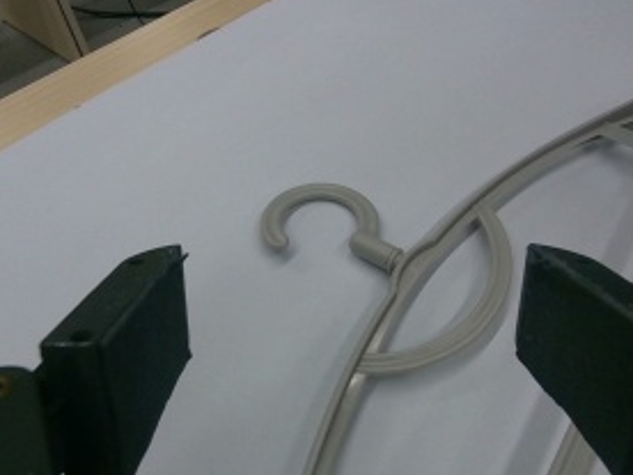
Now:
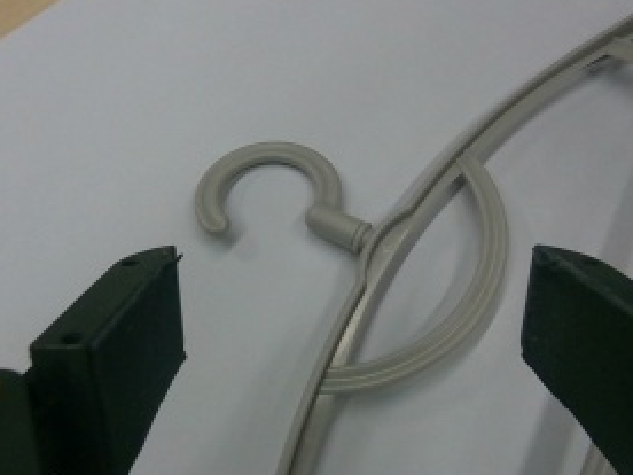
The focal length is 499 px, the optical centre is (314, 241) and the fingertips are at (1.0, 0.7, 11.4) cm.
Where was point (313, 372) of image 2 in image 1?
[350, 357]
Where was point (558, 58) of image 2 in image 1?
[559, 134]
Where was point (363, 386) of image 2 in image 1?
[392, 369]
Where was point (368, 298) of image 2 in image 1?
[398, 306]
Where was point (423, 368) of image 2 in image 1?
[440, 359]
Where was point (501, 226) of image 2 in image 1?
[507, 260]
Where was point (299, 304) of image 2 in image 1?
[340, 307]
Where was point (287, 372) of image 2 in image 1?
[329, 358]
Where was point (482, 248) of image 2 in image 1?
[491, 276]
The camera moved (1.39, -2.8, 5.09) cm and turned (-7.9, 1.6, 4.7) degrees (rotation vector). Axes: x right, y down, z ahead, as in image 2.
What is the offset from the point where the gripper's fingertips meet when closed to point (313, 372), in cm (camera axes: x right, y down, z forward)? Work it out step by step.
Match in image 1: (350, 357)
Lens distortion: small
Without the rotation = (350, 357) rotated by (7.9, -1.6, -4.7) degrees = (342, 284)
Disparity in y = 284 − 372 = -88 px
Pixels from centre = 284 − 241 = 43 px
Depth = (focal length × move down − pixels from centre × move ahead) / disparity = (499 × (-2.8) − 43 × 5.09) / (-88) = (-1397.2 − 218.87) / (-88) = -1616.07 / (-88) = 18.4 cm
Right of the camera = (x − centre x) × depth / focal length = (313 − 314) × 18.4 / 499 = 0.0 cm
Down from the camera = (y − centre y) × depth / focal length = (372 − 241) × 18.4 / 499 = 4.8 cm
Offset = (right, down, depth) − fingertips = (0.0, 4.8, 18.4) − (1.0, 0.7, 11.4) = (-1.0, 4.1, 7.0) cm
Between the fingers? no
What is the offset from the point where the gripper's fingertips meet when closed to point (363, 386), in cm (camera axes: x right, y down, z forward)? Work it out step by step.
Match in image 1: (392, 369)
Lens distortion: small
Without the rotation = (392, 369) rotated by (7.9, -1.6, -4.7) degrees = (383, 291)
Disparity in y = 291 − 386 = -95 px
Pixels from centre = 291 − 241 = 50 px
Depth = (focal length × move down − pixels from centre × move ahead) / disparity = (499 × (-2.8) − 50 × 5.09) / (-95) = (-1397.2 − 254.5) / (-95) = -1651.7 / (-95) = 17.4 cm
Right of the camera = (x − centre x) × depth / focal length = (363 − 314) × 17.4 / 499 = 1.7 cm
Down from the camera = (y − centre y) × depth / focal length = (386 − 241) × 17.4 / 499 = 5.1 cm
Offset = (right, down, depth) − fingertips = (1.7, 5.1, 17.4) − (1.0, 0.7, 11.4) = (0.7, 4.4, 6.0) cm
Between the fingers? no
